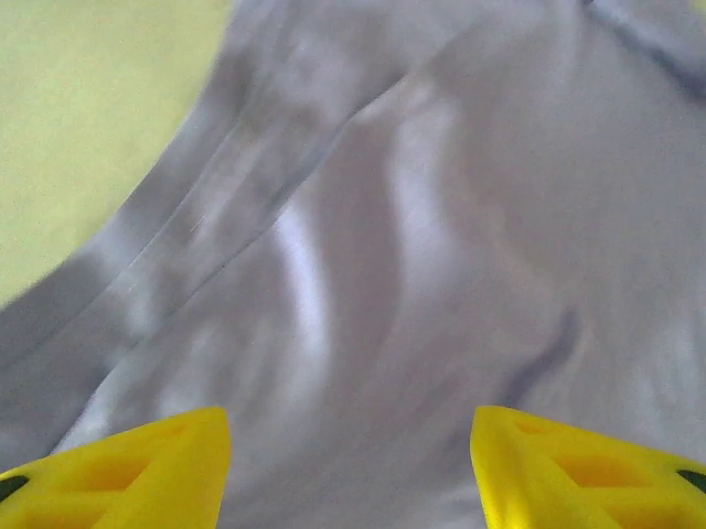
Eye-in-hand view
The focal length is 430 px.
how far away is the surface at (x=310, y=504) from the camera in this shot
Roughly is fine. Roughly 0.18 metres.
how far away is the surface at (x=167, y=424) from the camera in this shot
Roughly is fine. Roughly 0.08 metres.
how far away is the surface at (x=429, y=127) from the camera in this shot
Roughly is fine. Roughly 0.19 metres.
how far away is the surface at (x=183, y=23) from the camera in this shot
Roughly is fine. Roughly 0.15 metres.
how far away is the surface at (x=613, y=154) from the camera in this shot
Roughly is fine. Roughly 0.25 metres.
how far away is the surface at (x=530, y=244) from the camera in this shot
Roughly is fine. Roughly 0.22 metres.
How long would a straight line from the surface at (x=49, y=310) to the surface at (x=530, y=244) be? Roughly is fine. Looks like 0.21 metres.
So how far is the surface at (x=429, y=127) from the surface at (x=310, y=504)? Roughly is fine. 0.17 metres
